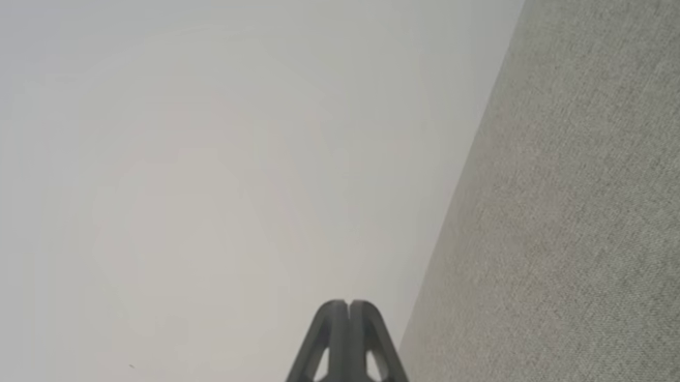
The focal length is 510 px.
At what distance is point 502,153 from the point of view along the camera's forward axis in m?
0.33

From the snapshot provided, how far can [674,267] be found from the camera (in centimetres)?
17.2

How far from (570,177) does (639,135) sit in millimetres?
45

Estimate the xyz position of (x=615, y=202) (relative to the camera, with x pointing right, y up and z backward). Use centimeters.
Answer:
(11.3, -0.5, -20.9)

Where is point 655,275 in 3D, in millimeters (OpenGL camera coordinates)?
(113, -31, -180)

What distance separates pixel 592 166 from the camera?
0.746 feet

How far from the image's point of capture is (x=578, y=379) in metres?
0.21

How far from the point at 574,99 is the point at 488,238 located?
10.6cm

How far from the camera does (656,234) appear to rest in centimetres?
18.3

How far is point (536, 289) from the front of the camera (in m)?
0.25

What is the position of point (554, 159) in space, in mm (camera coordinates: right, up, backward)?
(109, 15, -261)

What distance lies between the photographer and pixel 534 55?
0.31m

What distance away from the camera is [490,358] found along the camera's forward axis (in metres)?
0.29

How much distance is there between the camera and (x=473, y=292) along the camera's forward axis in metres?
0.33
